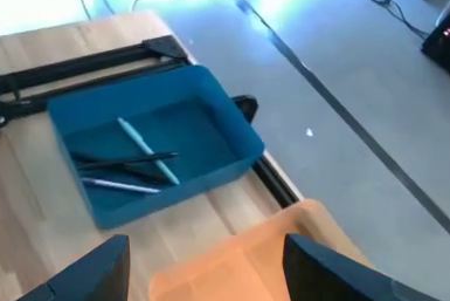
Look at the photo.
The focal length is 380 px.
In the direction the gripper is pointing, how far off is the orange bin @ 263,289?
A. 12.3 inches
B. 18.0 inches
A. 12.3 inches
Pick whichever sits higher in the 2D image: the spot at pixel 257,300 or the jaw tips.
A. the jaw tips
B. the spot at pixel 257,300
A. the jaw tips
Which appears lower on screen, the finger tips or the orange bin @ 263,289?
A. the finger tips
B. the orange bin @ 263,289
B. the orange bin @ 263,289
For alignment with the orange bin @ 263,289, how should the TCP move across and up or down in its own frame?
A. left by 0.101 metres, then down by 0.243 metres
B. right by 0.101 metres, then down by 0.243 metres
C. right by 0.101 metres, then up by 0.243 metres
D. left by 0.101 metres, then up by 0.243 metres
B. right by 0.101 metres, then down by 0.243 metres
